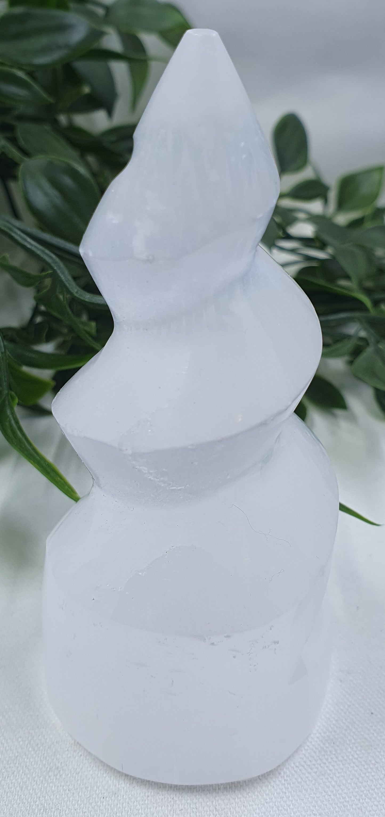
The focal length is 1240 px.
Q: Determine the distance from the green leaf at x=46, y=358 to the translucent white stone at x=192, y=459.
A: About 7.2 cm.
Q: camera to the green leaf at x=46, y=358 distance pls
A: About 26.4 cm.
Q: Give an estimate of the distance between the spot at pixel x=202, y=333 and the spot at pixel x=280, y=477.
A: About 3.4 cm.
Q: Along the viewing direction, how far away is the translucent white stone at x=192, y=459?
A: About 20.2 cm.
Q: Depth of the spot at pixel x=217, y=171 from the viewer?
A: About 19.2 cm.
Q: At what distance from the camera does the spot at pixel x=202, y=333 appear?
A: About 20.1 cm.
